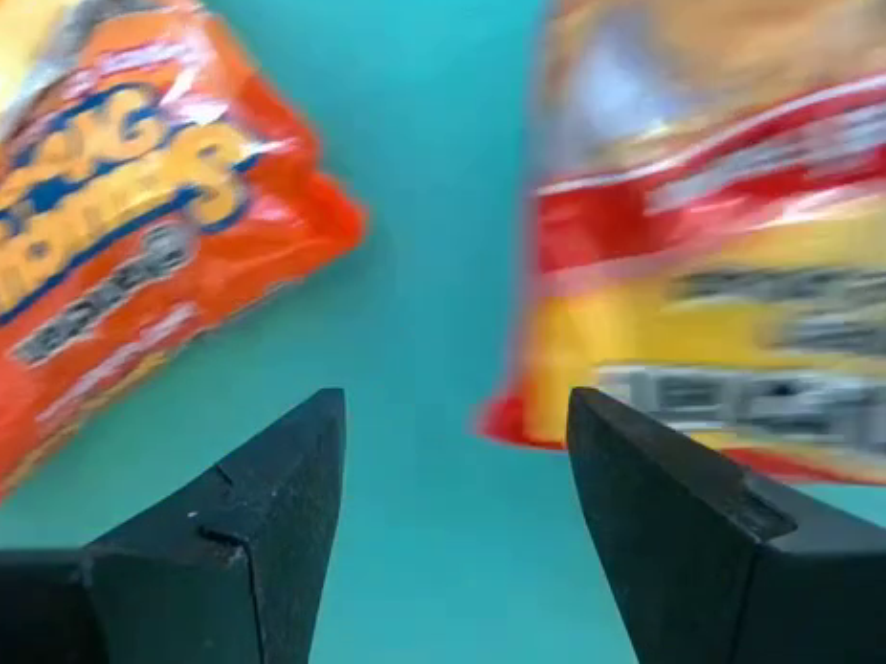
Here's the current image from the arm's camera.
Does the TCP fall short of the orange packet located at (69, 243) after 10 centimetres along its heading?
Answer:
Nope.
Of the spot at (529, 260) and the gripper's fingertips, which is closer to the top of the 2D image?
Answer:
The spot at (529, 260).
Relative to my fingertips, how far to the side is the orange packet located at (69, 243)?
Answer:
9.1 centimetres left.
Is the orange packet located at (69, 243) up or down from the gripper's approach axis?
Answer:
Up.
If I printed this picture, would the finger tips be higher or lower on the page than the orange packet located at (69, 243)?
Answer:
Lower.
